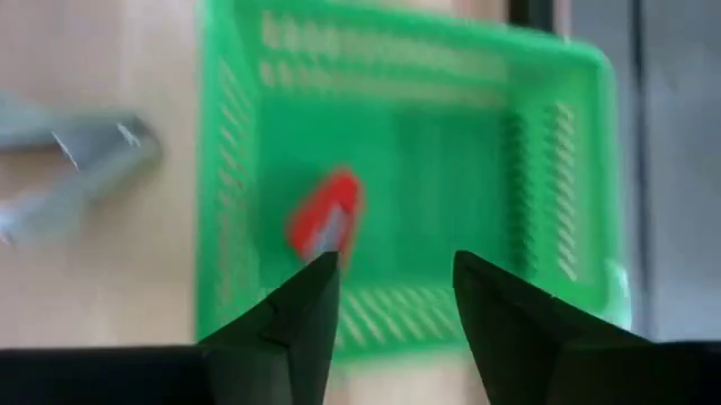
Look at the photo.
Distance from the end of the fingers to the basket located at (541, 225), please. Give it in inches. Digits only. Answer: 3.6
